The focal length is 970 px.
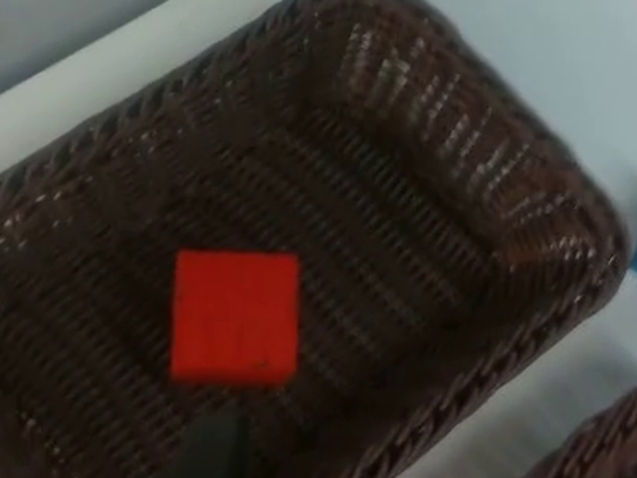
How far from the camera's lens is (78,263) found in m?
0.437

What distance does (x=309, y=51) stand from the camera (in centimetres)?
45.4

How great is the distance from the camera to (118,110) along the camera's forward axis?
406 mm

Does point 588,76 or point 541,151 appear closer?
point 541,151

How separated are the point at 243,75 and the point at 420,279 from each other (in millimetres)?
127

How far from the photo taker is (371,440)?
0.386 meters

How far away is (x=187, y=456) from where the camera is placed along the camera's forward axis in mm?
100

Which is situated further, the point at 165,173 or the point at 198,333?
the point at 165,173

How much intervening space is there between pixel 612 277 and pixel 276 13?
18.5 centimetres

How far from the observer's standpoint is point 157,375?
426 mm

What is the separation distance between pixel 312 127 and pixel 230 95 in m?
0.058

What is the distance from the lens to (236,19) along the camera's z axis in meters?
0.510

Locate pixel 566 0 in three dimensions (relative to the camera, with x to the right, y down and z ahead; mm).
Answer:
(137, -133, 548)

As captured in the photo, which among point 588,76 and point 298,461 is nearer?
point 298,461

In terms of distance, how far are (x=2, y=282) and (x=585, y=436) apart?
0.823 ft

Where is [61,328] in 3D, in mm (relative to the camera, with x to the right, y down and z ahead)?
(-114, 40, 426)

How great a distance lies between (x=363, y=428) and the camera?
1.329ft

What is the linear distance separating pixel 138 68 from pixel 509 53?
0.199 m

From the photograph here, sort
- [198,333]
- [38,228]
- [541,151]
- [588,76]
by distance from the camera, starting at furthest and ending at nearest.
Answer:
[588,76]
[541,151]
[38,228]
[198,333]

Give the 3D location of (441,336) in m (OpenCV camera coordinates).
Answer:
(0.056, 0.045, 0.454)

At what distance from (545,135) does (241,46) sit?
140mm

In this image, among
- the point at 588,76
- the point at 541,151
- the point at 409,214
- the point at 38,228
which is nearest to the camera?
the point at 38,228

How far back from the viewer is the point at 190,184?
0.454 m
